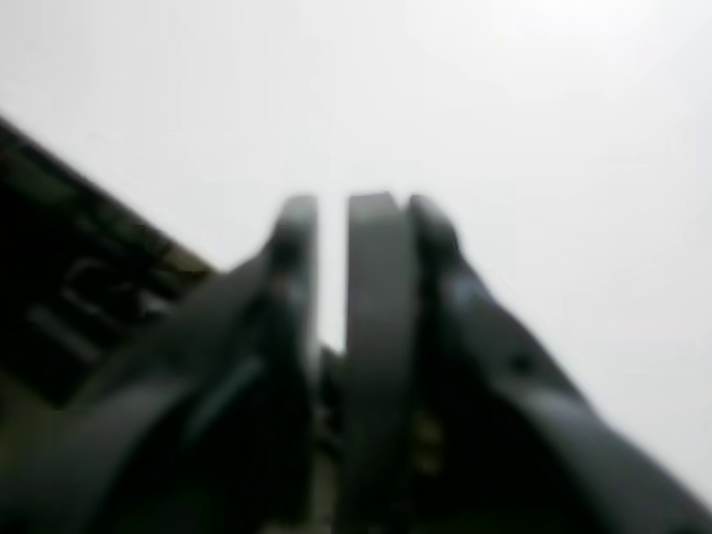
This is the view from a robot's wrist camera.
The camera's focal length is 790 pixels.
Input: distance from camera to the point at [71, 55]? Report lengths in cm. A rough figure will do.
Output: 16 centimetres
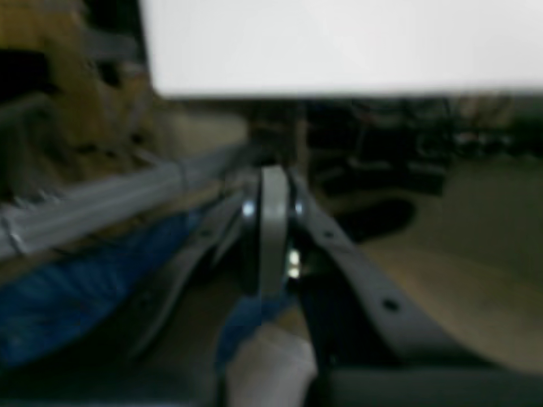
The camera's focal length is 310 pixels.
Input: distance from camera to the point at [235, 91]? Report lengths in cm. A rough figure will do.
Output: 23 centimetres
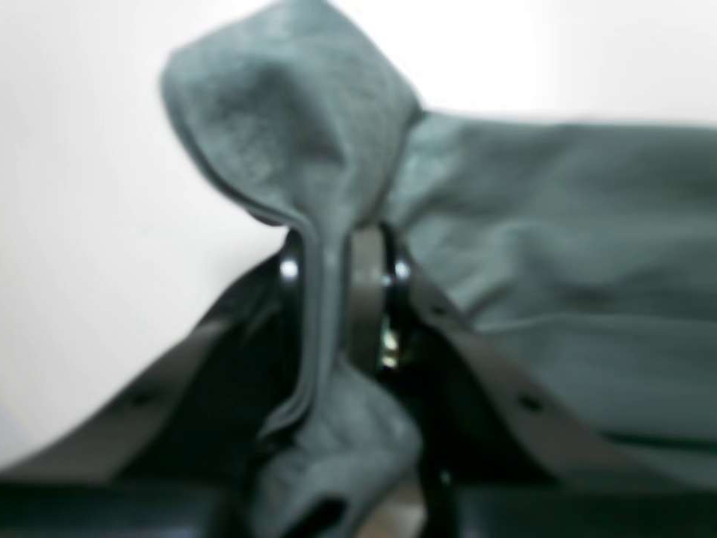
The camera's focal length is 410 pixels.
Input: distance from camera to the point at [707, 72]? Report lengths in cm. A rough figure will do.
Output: 18 centimetres
